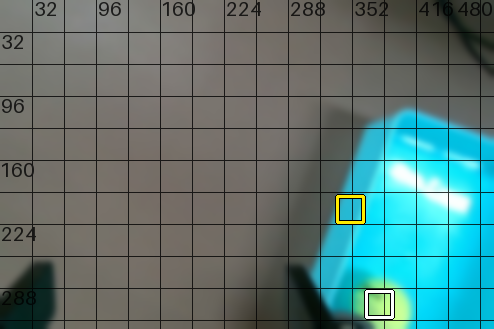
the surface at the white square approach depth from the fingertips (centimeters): 27.6
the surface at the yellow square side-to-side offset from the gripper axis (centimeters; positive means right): 19.2
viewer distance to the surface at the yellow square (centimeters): 46.2
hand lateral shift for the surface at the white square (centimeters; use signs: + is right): 22.7
